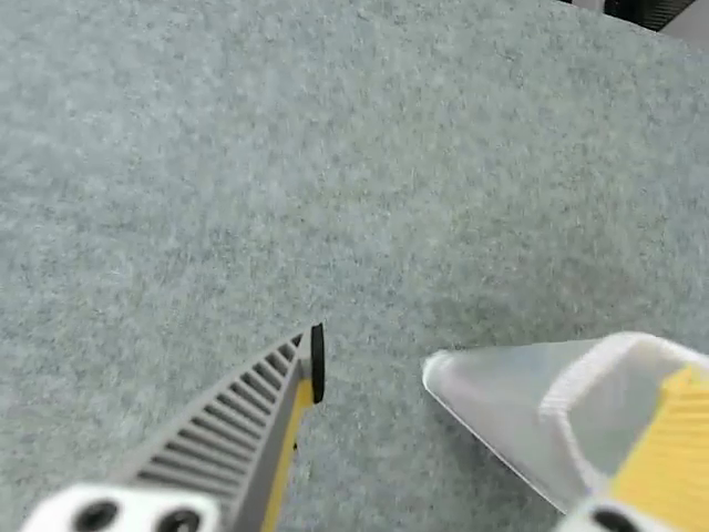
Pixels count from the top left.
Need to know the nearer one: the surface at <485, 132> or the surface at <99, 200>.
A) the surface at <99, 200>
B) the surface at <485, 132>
A
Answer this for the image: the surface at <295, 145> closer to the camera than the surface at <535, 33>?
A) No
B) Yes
B
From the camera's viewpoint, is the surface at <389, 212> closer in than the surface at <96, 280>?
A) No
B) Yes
A
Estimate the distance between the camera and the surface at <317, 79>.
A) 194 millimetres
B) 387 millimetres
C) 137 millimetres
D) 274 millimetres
B
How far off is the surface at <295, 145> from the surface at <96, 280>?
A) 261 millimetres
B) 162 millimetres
B
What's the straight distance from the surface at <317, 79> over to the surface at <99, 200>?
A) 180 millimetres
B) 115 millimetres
A
